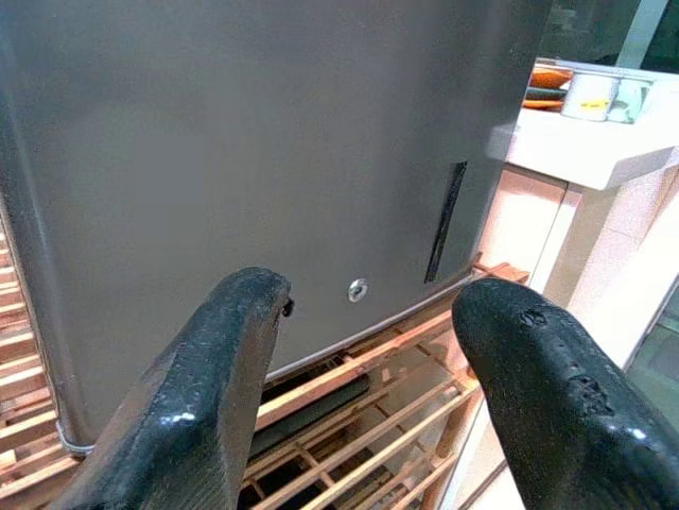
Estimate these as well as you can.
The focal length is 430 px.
farther of the point at [164, 157] and the point at [420, 158]: The point at [420, 158].
distant one of the point at [174, 94], the point at [38, 64]: The point at [174, 94].
the point at [303, 35] depth: 21 cm.
the point at [487, 374] depth value: 9 cm.
the point at [445, 146] observed depth: 33 cm.
Distance (the point at [420, 158], the point at [38, 64]): 23 cm.
3D dist the point at [303, 35] to the point at [174, 94]: 7 cm.
